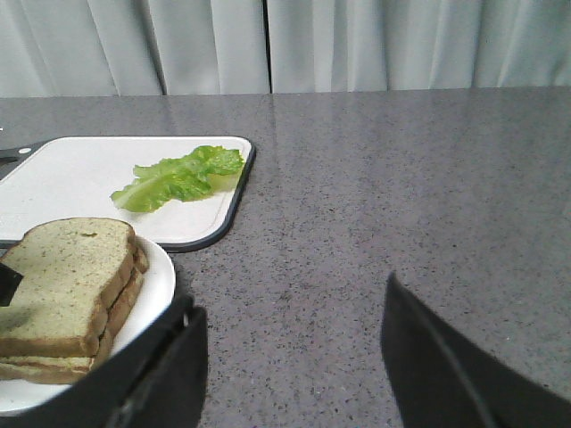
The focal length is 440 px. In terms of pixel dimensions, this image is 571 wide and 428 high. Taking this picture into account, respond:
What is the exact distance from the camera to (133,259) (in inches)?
14.54

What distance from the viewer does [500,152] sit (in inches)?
21.66

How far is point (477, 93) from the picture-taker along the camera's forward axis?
2.343ft

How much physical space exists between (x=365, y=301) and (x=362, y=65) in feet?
1.594

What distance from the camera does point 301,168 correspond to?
549 millimetres

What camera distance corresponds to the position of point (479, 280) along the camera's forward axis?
370mm

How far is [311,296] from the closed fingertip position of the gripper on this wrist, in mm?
254

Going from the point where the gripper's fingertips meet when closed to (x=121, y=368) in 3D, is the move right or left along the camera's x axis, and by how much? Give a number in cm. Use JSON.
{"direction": "left", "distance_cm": 3.2}

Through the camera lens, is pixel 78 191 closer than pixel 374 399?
No

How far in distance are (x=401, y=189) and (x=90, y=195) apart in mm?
356

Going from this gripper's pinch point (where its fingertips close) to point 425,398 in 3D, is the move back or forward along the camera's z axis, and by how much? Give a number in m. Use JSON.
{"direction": "back", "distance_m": 0.031}

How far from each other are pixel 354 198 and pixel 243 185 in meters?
0.130

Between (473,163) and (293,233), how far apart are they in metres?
0.250

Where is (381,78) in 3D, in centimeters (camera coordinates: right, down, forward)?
(16.5, -21.0, 74.0)

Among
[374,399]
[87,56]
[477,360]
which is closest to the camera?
[477,360]

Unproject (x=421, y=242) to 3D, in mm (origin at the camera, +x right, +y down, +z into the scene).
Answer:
(130, 37, 414)

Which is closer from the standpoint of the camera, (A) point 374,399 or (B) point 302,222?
(A) point 374,399

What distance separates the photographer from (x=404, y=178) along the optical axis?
51.1cm

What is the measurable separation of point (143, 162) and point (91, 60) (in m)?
0.318

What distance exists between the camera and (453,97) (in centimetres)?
70.6

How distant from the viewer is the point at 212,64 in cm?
76.8

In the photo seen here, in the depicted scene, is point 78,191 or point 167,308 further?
point 78,191

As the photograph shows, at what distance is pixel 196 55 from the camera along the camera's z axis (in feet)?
2.489

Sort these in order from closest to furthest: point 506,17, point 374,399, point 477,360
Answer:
point 477,360
point 374,399
point 506,17

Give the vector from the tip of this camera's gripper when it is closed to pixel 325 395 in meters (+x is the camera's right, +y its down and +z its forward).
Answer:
(0.025, 0.095, 0.176)

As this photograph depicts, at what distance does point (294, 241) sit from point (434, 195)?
166 millimetres

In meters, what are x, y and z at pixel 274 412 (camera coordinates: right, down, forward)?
(-0.005, 0.134, 0.285)
